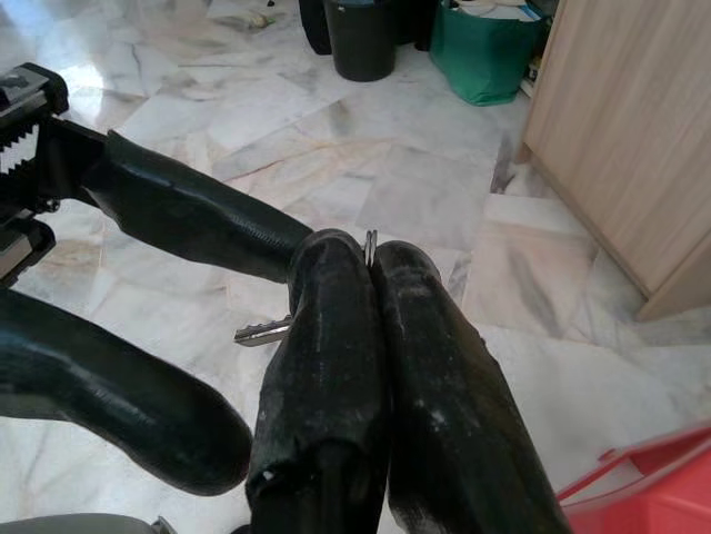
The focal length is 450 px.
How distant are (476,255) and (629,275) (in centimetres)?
30.9

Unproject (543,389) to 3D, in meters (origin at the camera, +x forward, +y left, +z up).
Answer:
(0.845, -0.357, -0.239)

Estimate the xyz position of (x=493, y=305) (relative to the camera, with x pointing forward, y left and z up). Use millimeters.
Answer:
(951, -294, -89)

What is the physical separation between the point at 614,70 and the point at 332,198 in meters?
0.667

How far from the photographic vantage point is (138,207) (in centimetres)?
13.6

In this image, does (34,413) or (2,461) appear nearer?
(34,413)

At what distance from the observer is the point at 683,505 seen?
1.207 ft

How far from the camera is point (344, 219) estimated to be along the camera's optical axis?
1.118m

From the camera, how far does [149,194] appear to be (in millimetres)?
134

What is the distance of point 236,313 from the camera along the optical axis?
983 mm

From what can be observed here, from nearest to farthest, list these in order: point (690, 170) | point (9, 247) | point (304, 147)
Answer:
point (9, 247) → point (690, 170) → point (304, 147)

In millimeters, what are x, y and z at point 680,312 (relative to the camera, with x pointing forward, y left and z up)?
(902, -661, -98)

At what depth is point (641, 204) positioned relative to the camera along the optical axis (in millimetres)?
831

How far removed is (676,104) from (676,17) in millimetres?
127

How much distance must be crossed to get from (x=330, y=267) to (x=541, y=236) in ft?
3.510

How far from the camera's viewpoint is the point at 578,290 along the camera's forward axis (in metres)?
0.958

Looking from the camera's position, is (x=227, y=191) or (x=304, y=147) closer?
(x=227, y=191)

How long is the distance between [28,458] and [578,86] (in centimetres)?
127.8

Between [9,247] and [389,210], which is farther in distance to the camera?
[389,210]

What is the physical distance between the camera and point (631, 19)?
750 mm

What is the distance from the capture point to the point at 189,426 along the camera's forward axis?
0.297ft

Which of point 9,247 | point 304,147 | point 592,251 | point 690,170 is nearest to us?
point 9,247

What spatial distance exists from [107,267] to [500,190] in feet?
3.277
